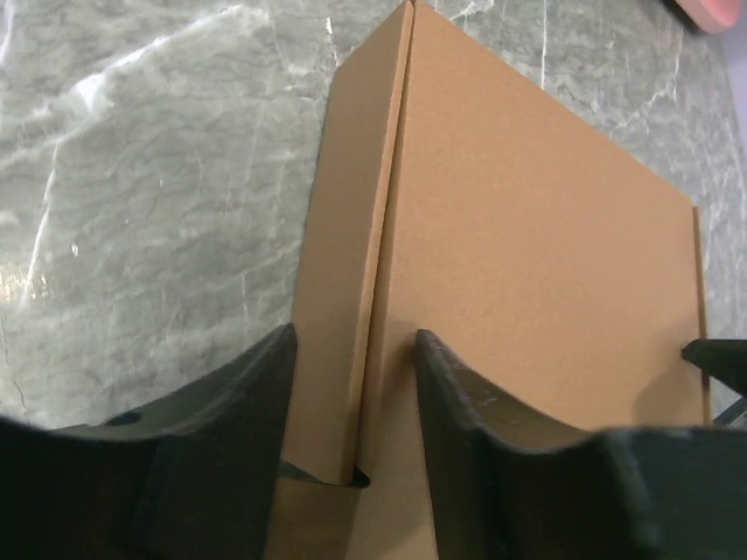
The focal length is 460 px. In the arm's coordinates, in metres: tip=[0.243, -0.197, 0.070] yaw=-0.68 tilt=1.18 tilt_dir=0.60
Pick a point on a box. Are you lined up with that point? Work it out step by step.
Box: pixel (479, 218)
Going straight down, the gripper lands at: (353, 337)
Offset right in the picture ≈ 0.052 m
Offset up in the picture ≈ 0.050 m
Picture right, in the arm's axes = (cos(yaw), sin(yaw)) = (cos(-0.68), sin(-0.68)) = (0.778, -0.629)
Picture up, in the arm's axes = (-sin(yaw), cos(yaw)) = (0.629, 0.778)
Move = offset right × picture right + offset up × picture up = 0.052 × (0.778, -0.629) + 0.050 × (0.629, 0.778) = (0.072, 0.006) m
New position = tip + move = (0.243, -0.197) + (0.072, 0.006) = (0.315, -0.191) m
Length of the move = √(0.072² + 0.006²) = 0.072 m
Lined up (within 0.02 m)? 0.072 ≥ 0.02, so no
